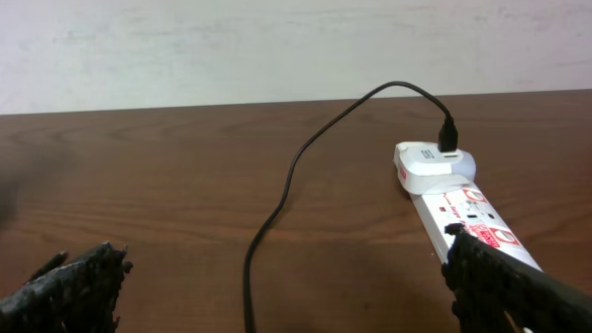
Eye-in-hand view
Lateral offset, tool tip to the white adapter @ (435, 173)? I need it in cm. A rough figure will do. right 16 cm
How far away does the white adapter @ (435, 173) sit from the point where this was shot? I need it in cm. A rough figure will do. 32 cm
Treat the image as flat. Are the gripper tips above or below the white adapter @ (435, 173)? below
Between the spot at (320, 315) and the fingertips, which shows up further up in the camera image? the fingertips
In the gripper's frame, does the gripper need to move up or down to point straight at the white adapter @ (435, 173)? down
